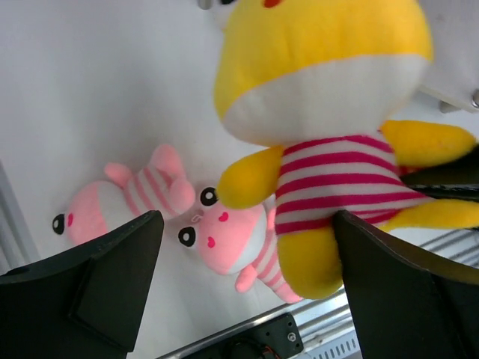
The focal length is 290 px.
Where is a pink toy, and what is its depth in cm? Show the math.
Location: (105, 205)
Endpoints: (53, 221), (185, 175)
Size in pixels = √((185 − 53)² + (221 − 175)²) = 140 px
Real size ≈ 18.8 cm
Distance = focal length × real size / size in pixels = 290 × 18.8 / 140 = 38.9 cm
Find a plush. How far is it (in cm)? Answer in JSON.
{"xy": [315, 74], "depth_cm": 13.1}
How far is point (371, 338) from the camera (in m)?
0.10
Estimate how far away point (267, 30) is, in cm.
13.4
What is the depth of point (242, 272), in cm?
41.8
